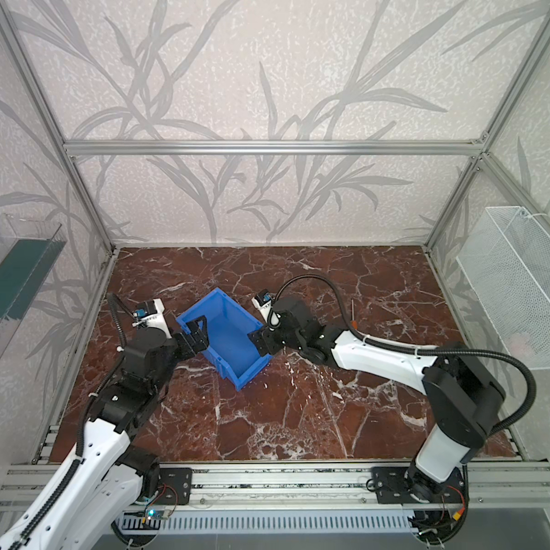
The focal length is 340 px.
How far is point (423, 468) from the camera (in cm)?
63.4
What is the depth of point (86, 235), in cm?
113.6
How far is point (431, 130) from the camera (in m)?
0.956
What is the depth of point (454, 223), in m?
1.148
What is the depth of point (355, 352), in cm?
59.1
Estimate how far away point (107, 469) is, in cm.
49.5
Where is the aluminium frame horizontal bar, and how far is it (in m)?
(452, 147), 0.956 m
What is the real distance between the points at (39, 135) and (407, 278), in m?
1.175
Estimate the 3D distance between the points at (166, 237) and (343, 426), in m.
0.862
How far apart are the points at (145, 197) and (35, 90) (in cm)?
39.1
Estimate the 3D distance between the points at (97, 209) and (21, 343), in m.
0.491
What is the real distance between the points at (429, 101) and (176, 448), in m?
1.089
